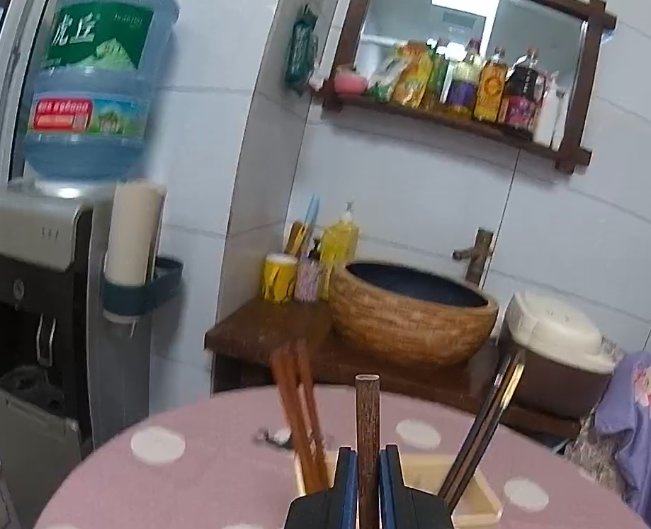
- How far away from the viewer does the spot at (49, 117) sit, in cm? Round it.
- 62 cm
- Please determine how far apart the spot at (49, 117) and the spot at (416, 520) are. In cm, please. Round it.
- 81 cm
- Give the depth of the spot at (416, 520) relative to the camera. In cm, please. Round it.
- 8 cm
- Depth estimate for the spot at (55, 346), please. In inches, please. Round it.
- 27 in
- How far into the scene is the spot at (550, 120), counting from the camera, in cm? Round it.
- 98 cm
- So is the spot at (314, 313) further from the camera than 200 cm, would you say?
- No
